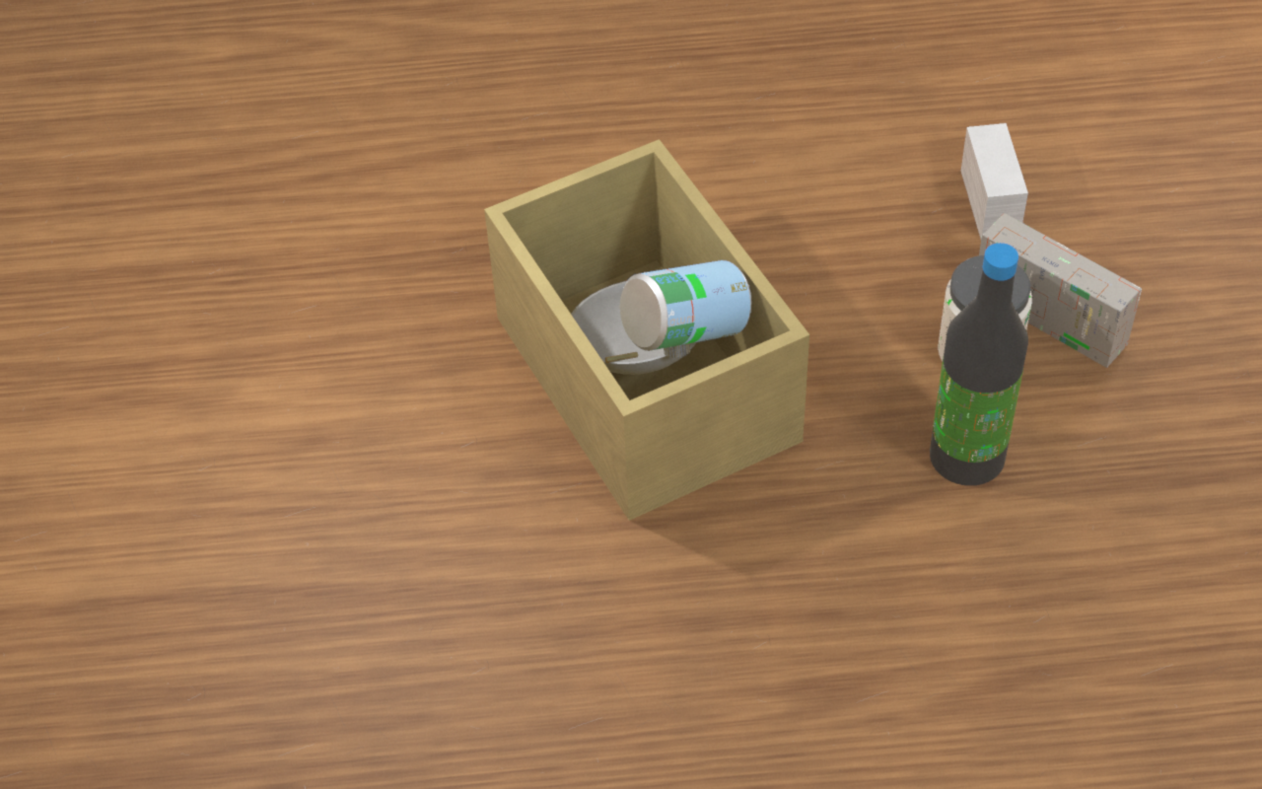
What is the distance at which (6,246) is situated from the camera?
227.5 centimetres

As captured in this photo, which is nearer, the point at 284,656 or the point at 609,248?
the point at 284,656

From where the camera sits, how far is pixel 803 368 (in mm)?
1980

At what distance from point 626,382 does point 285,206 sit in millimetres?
465

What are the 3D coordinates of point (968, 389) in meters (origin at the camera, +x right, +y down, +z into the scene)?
(0.317, -0.005, 1.922)

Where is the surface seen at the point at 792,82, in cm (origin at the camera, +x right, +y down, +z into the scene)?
(18.9, -36.6, 240.1)

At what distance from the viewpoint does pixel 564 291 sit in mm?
2191

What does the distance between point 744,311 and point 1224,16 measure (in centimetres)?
85.2

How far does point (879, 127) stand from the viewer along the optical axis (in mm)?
2351

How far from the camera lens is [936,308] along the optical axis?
218.2 cm

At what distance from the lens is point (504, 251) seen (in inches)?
80.76

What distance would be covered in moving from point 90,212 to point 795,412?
84.8 cm

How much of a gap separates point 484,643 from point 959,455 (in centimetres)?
49.8

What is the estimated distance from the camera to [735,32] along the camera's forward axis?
2.457m

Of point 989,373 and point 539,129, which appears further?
point 539,129

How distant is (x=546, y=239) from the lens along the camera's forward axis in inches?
83.27

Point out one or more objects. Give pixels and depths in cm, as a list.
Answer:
- box (1070, 292): 208.7 cm
- bottle (980, 378): 190.4 cm

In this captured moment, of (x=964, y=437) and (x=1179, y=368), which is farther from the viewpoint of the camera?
(x=1179, y=368)
